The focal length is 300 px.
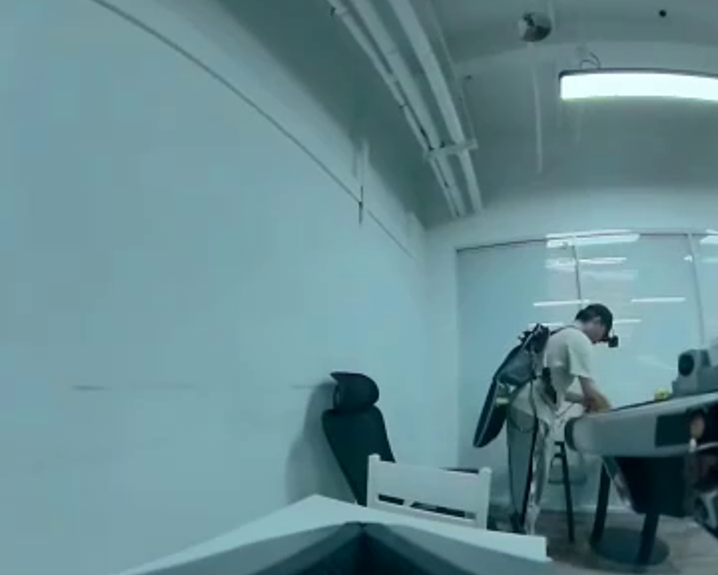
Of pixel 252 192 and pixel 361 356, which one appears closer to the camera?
pixel 252 192

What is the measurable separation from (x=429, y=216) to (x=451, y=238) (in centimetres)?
34.3

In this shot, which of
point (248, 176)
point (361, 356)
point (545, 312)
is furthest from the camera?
point (545, 312)

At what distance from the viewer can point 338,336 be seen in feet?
4.629

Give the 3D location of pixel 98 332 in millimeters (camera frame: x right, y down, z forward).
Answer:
(-586, 64, 557)

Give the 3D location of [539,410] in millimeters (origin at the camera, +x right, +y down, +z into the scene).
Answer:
(953, 591, 1327)

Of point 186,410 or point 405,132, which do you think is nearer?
point 186,410

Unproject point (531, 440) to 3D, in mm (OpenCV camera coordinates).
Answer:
(914, 746, 1285)

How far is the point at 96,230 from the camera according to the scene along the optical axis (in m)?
0.599

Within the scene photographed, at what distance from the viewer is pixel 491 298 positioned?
2.613m

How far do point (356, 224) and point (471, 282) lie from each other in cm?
146.5

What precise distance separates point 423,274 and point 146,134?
2395 mm

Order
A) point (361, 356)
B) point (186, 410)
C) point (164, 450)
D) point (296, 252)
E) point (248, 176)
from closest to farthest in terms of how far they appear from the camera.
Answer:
point (164, 450) < point (186, 410) < point (248, 176) < point (296, 252) < point (361, 356)

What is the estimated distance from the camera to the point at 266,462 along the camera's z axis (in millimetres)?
877

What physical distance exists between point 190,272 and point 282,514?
694mm

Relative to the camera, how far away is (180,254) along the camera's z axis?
79.2 cm

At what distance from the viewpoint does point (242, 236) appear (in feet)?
3.307

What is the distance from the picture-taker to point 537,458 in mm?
1242

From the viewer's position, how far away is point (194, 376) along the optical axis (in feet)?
2.445

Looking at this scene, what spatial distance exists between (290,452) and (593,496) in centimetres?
241.6

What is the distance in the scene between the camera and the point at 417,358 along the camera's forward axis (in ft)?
7.793

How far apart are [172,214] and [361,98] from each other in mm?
1876
